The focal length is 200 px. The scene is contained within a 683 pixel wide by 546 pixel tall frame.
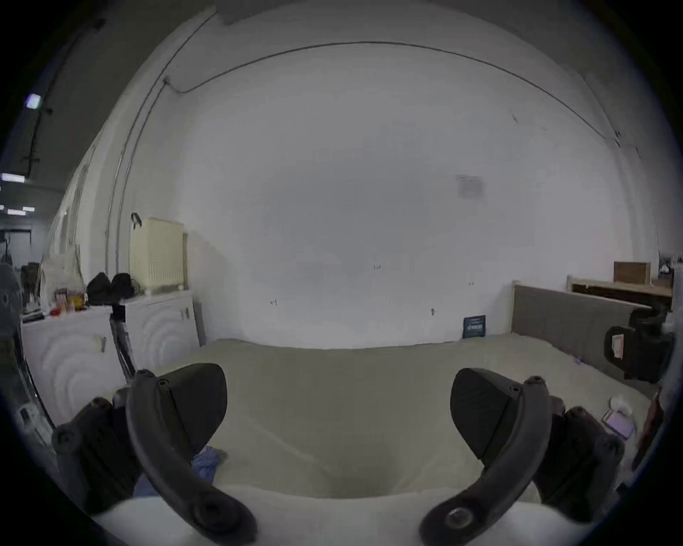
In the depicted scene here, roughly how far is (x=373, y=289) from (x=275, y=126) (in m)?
1.357

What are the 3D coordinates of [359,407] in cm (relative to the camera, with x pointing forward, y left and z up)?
(56.7, -5.8, -43.8)

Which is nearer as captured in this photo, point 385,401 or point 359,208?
point 385,401

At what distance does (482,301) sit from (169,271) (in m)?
2.092

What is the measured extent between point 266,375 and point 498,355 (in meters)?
1.106

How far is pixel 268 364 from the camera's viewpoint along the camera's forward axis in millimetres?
885

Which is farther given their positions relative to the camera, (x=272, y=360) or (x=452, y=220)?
(x=452, y=220)

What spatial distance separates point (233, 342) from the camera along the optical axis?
1149 mm

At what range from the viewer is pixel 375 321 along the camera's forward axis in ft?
3.777

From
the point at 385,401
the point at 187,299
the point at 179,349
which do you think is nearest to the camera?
the point at 385,401

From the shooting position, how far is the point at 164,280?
39.58 inches

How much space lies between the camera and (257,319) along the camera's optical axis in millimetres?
1225

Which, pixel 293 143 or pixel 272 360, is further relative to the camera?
pixel 293 143

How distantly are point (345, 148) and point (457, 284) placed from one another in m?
1.104

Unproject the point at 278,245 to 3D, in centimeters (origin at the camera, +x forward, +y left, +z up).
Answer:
(119.5, 39.3, 17.8)

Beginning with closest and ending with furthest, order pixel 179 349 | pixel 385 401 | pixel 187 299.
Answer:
pixel 385 401
pixel 179 349
pixel 187 299

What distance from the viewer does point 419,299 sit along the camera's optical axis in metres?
1.130

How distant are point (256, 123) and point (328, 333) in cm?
163.0

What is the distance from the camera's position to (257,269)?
121.4 cm

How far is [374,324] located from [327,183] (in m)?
0.890

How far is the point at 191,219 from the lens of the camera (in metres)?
1.263

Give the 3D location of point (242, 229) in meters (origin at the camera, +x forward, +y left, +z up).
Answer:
(1.217, 0.660, 0.296)

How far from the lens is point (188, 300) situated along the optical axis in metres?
1.089
